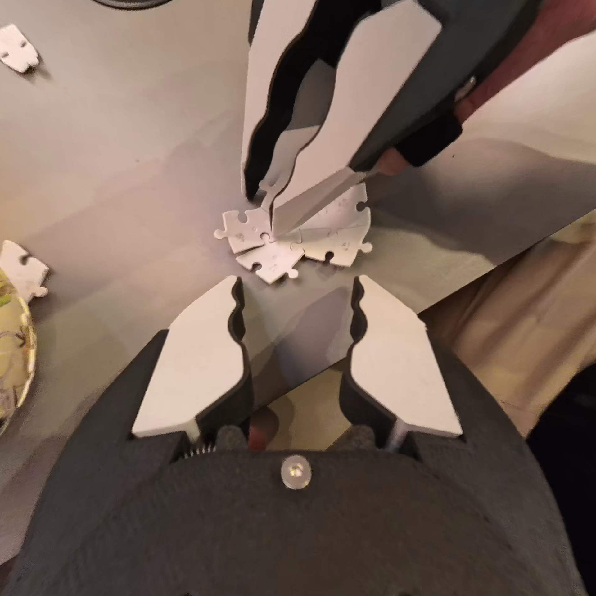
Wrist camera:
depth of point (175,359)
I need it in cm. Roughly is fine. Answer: It's roughly 8 cm from the lens.
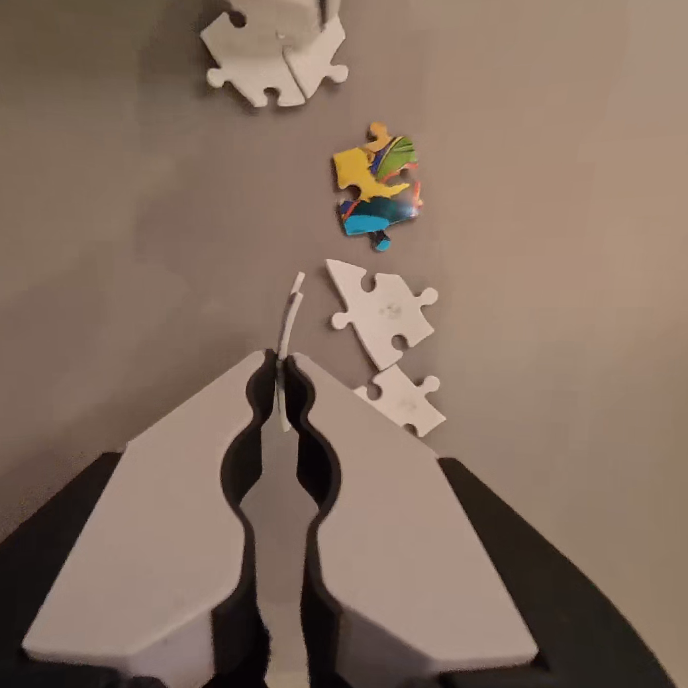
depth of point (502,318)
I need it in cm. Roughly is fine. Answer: It's roughly 20 cm from the lens.
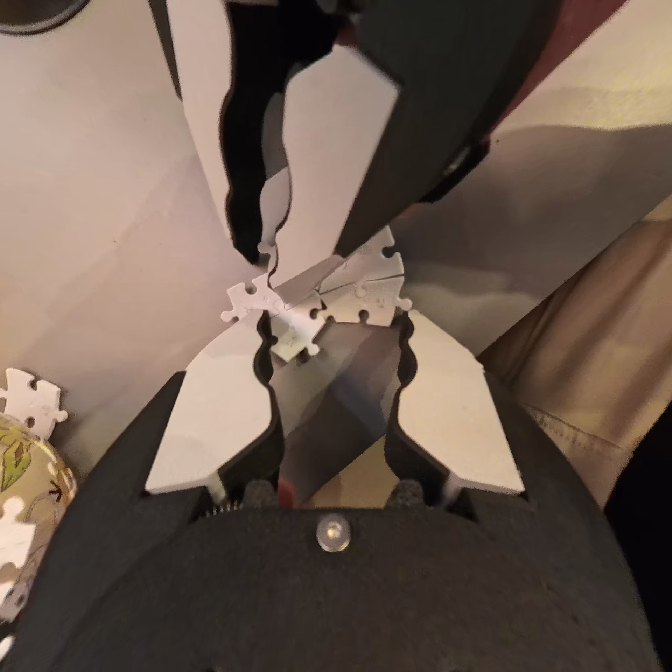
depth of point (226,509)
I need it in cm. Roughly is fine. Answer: It's roughly 7 cm from the lens.
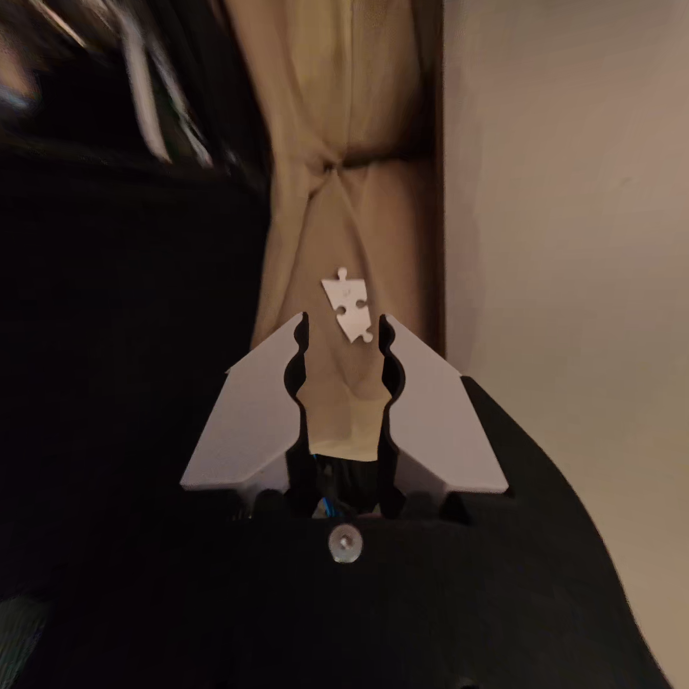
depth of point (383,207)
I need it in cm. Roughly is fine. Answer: It's roughly 17 cm from the lens.
